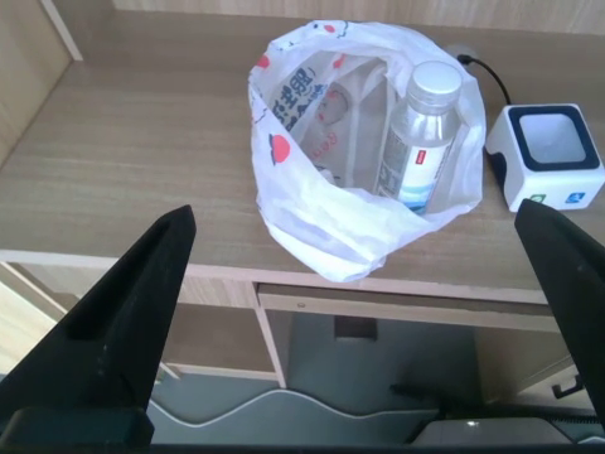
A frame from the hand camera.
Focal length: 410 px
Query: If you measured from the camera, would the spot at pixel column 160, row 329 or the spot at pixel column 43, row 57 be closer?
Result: spot at pixel column 160, row 329
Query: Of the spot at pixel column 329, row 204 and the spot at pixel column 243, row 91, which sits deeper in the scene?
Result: spot at pixel column 243, row 91
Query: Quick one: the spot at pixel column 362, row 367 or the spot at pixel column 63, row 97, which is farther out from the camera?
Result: spot at pixel column 362, row 367
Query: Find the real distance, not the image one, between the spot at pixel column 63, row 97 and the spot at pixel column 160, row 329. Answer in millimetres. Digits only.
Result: 569
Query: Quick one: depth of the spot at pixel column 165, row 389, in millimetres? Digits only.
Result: 1013
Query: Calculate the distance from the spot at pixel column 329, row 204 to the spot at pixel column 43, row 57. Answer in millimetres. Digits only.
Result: 451
